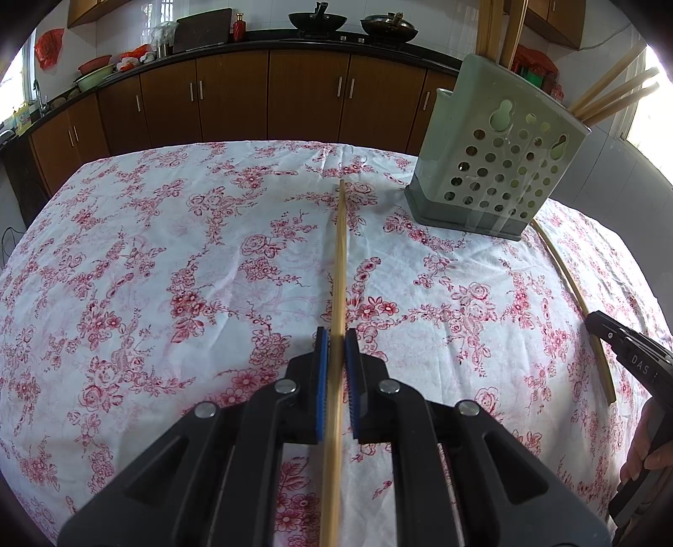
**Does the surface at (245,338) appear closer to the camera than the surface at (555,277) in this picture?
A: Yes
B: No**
A

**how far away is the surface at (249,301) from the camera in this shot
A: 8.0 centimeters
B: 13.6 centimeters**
B

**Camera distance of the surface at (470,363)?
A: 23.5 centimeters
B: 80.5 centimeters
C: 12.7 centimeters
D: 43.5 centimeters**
C

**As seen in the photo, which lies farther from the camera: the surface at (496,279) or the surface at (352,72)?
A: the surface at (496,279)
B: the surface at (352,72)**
B

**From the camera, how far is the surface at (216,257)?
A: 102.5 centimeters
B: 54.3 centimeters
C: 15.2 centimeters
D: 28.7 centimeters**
C

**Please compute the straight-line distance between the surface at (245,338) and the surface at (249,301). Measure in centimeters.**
2.2 centimeters

